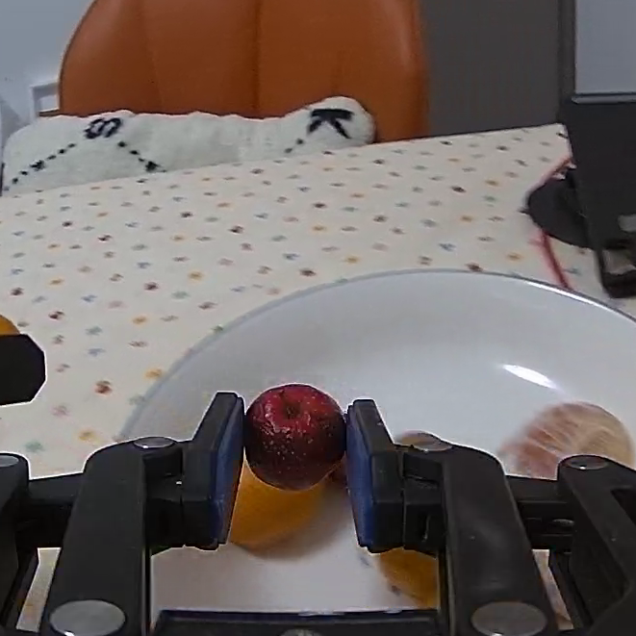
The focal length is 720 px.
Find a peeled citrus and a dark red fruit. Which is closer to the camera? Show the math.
Peeled citrus: at (266, 515), depth ≈ 21.9 cm
Dark red fruit: at (292, 441), depth ≈ 12.8 cm
Depths: 12.8 < 21.9
Closer: dark red fruit
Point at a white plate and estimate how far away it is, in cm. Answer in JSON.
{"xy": [458, 354], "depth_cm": 28.8}
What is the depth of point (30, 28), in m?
1.650
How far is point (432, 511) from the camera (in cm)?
9.2
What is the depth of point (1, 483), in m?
0.083
